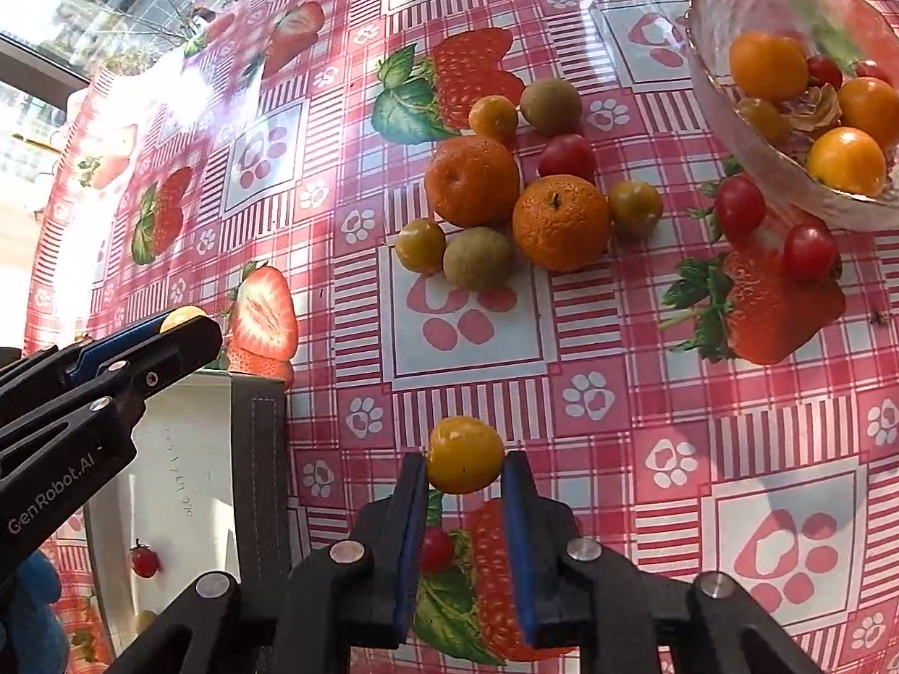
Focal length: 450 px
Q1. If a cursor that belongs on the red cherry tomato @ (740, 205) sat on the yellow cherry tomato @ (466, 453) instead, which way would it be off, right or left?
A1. left

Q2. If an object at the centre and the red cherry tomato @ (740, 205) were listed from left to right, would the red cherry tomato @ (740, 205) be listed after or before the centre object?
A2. after

